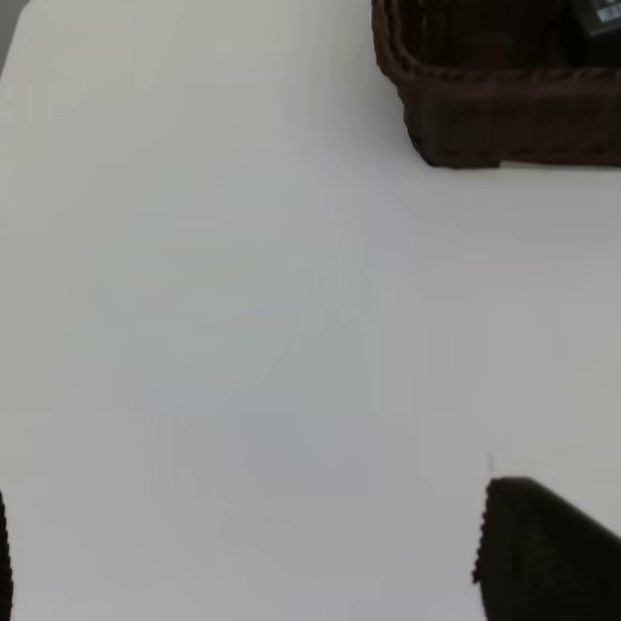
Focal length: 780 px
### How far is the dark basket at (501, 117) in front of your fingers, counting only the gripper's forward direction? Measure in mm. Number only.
360

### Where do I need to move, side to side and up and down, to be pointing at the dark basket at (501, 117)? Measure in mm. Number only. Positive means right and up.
[+159, +2]

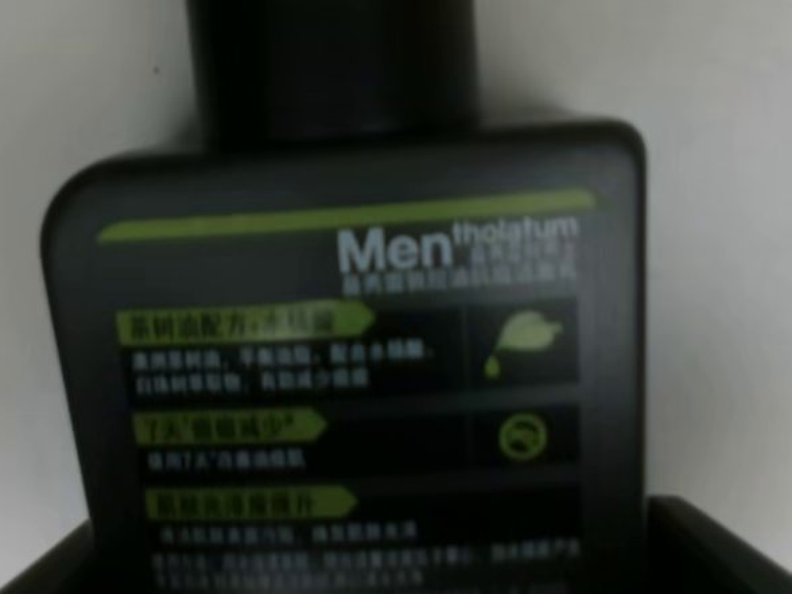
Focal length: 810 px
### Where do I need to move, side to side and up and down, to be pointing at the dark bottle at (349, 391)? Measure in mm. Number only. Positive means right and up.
[-5, +39]

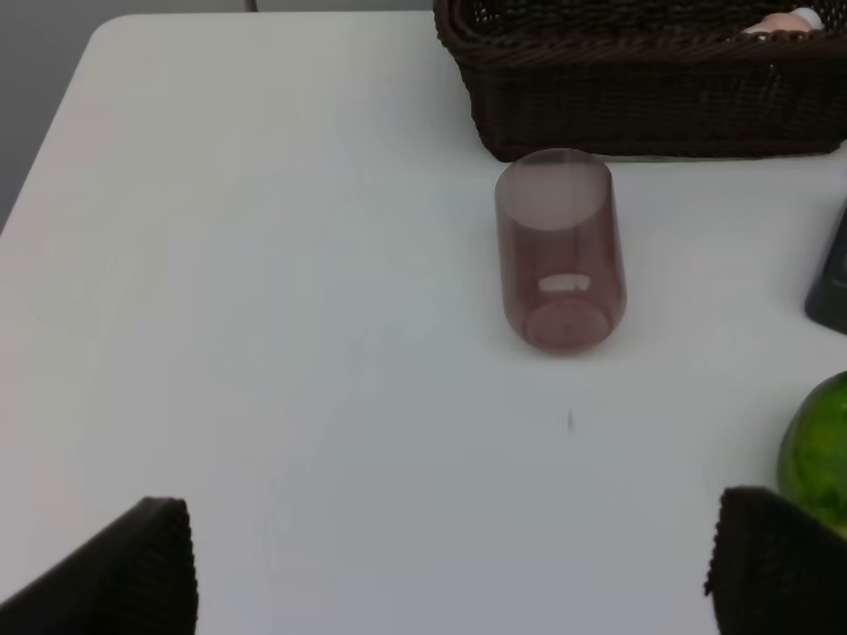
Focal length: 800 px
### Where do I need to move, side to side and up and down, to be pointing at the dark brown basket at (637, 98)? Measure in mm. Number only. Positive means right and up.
[+116, +13]

